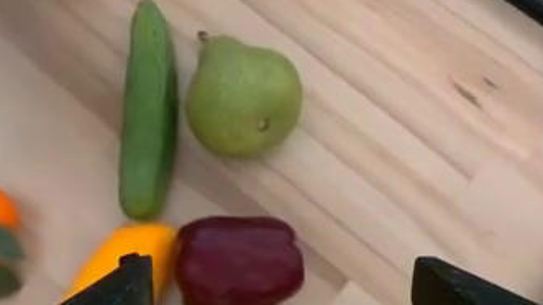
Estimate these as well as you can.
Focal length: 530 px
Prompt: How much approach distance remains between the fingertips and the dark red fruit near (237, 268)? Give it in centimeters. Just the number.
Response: 19.3

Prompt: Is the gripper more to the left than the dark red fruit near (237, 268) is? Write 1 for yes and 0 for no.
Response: 0

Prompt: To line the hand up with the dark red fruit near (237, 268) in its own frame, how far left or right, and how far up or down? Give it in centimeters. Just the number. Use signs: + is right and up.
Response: (-1.2, -10.6)

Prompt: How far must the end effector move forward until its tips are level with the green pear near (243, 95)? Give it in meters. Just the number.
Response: 0.241

